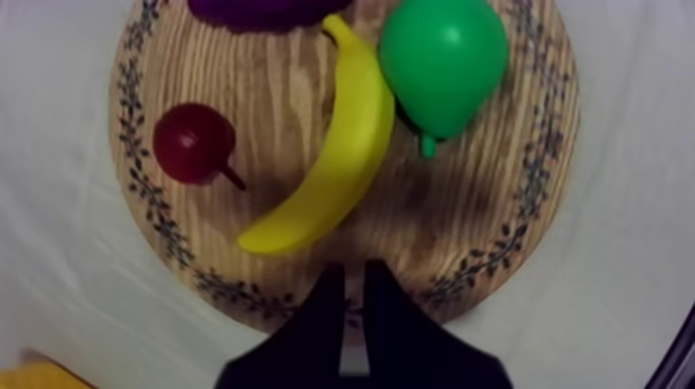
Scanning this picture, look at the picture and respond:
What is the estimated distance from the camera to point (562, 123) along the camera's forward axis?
225mm

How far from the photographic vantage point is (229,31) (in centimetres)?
25.4

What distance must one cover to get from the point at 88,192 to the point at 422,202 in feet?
0.895

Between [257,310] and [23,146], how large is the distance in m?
0.287

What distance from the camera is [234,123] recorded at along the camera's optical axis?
0.262m

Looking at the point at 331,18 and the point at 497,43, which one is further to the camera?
the point at 331,18

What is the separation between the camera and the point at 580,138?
9.27 inches

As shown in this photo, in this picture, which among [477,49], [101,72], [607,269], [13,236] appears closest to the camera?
[477,49]

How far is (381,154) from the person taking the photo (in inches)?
8.91

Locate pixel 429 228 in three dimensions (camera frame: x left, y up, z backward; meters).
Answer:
(-0.053, -0.020, -0.254)

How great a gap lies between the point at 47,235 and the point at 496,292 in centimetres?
39.9

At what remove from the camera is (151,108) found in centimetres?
26.1

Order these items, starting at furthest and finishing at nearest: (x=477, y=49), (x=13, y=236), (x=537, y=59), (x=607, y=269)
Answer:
(x=13, y=236), (x=607, y=269), (x=537, y=59), (x=477, y=49)

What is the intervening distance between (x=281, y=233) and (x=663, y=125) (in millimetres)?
281

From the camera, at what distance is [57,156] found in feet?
0.953

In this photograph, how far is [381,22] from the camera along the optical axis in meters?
0.240

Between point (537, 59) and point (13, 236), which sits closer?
point (537, 59)

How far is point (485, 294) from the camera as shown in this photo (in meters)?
0.247

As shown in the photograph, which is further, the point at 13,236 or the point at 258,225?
the point at 13,236

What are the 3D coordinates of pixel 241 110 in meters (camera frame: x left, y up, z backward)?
(0.072, 0.059, -0.260)

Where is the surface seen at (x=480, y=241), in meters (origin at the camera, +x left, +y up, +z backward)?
(-0.085, -0.029, -0.246)

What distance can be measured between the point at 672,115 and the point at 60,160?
0.506m

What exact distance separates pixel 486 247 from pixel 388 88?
4.63 inches
